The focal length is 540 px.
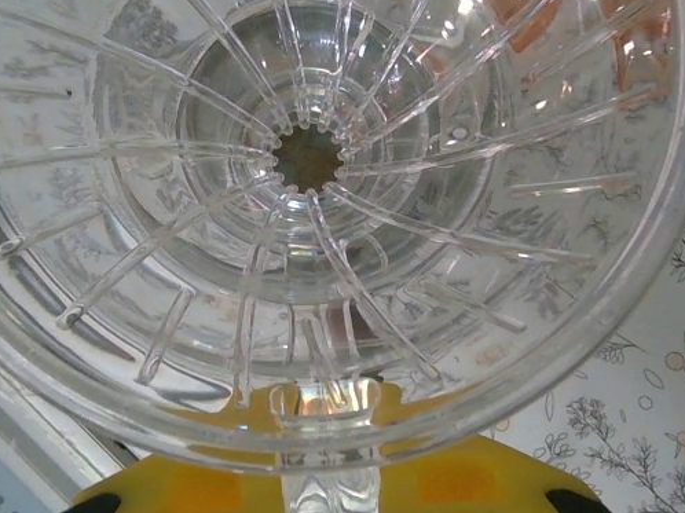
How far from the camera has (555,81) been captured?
0.149m

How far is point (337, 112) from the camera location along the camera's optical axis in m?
0.153

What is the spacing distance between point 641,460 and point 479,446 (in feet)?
0.709

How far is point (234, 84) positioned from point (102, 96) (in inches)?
1.53

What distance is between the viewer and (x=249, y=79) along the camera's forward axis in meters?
0.153

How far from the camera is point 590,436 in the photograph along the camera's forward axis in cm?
24.8

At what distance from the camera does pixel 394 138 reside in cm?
15.4

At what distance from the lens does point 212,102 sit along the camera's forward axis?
154 mm

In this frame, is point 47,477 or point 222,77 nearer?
point 222,77

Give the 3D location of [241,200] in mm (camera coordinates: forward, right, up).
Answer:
(154, -29, 16)

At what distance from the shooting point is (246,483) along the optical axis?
0.237ft

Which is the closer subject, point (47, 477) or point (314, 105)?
point (314, 105)

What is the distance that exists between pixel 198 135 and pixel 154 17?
37 millimetres

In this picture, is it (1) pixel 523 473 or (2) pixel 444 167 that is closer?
(1) pixel 523 473

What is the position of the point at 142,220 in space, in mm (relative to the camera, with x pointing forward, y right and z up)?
(151, -57, 10)

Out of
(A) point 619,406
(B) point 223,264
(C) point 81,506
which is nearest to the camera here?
(C) point 81,506

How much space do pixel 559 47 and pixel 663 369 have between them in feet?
0.550

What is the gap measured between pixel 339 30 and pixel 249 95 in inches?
1.25

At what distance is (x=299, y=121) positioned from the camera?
0.501 ft

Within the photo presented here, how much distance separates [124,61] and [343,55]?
0.064m

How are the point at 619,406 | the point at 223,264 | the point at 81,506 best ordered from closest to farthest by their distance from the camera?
the point at 81,506 < the point at 223,264 < the point at 619,406

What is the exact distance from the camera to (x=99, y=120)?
0.152 meters

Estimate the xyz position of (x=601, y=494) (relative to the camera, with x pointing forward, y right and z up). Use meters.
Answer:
(0.250, 0.117, -0.107)
